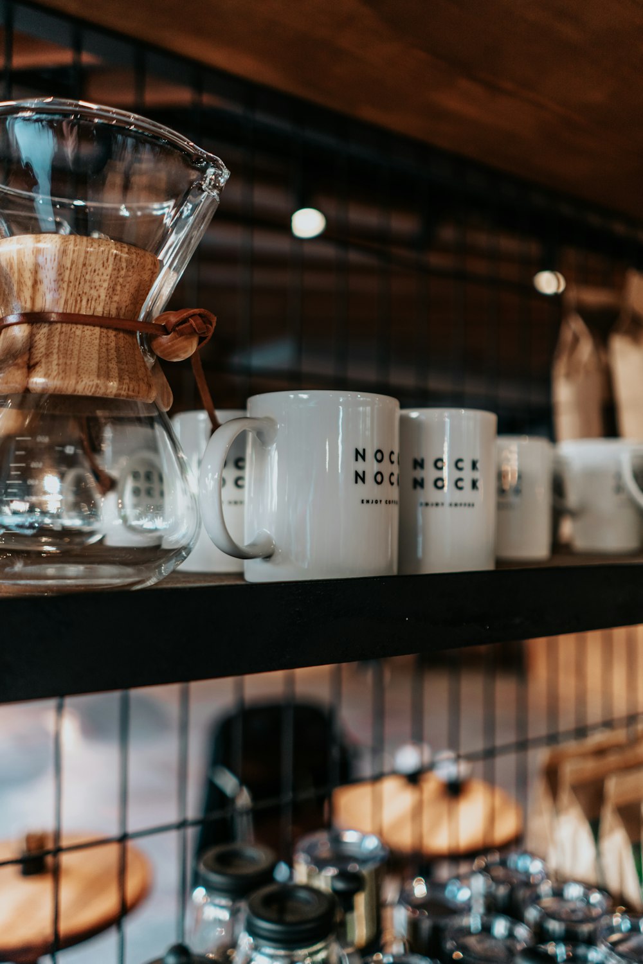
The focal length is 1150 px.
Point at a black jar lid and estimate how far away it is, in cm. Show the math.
Location: (290, 915)
Endpoints: (246, 917), (334, 915)
Apparent span = √((334 − 246)² + (917 − 915)²) = 88 px
Physical span ≈ 5.7 cm
Depth = focal length × physical span ÷ apparent span = 1150 × 5.7 ÷ 88 = 74.5 cm
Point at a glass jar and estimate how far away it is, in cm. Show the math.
Location: (349, 859)
Endpoints: (317, 831), (380, 925)
Apparent span = √((380 − 317)² + (925 − 831)²) = 113 px
Physical span ≈ 8.8 cm
Depth = focal length × physical span ÷ apparent span = 1150 × 8.8 ÷ 113 = 89.6 cm
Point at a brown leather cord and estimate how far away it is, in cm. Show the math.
Location: (204, 391)
Endpoints: (194, 353), (216, 430)
Apparent span = √((216 − 194)² + (430 − 353)²) = 80 px
Physical span ≈ 4.3 cm
Depth = focal length × physical span ÷ apparent span = 1150 × 4.3 ÷ 80 = 61.8 cm
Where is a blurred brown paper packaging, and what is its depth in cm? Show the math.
Location: (582, 364)
Endpoints: (577, 437), (590, 287)
Apparent span = √((590 − 577)² + (437 − 287)²) = 151 px
Physical span ≈ 13.4 cm
Depth = focal length × physical span ÷ apparent span = 1150 × 13.4 ÷ 151 = 102.1 cm
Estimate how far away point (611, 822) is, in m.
0.99
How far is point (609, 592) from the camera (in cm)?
66.9
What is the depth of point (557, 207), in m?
1.08
